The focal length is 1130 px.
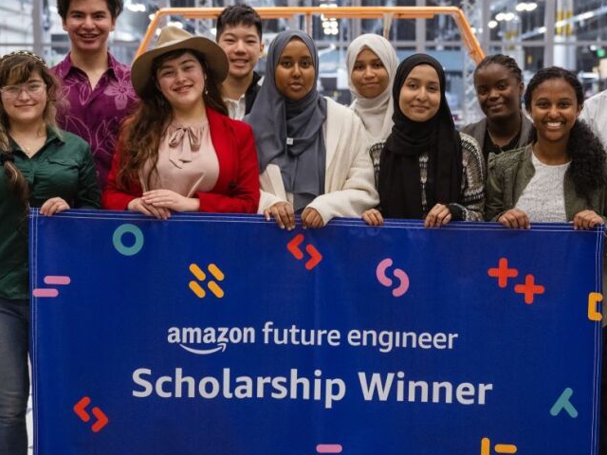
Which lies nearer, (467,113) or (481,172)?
(481,172)

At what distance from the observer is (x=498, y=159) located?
12.5 ft

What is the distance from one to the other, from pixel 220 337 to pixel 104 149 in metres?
0.94

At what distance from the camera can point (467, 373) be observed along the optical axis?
357 centimetres

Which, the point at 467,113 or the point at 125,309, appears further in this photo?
the point at 467,113

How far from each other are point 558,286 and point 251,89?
180 centimetres

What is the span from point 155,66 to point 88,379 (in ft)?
3.37

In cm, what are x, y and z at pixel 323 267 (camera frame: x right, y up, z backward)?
(6, -13, -357)

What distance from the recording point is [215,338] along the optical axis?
3.60m

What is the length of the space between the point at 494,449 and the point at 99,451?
1271mm

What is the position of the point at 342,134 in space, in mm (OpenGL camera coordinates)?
(130, 308, -3751)

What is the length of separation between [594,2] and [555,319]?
64.6ft

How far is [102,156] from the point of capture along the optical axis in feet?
13.5

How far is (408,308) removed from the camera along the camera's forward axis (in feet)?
11.7

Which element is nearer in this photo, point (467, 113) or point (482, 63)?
point (482, 63)

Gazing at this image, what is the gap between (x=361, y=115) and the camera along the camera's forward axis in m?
3.92

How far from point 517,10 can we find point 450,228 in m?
19.5

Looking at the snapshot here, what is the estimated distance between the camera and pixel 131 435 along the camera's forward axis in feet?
11.9

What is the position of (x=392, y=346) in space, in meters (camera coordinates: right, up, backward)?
(0.28, -0.38, -3.57)

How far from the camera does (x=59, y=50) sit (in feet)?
75.4

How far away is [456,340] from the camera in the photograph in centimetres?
357
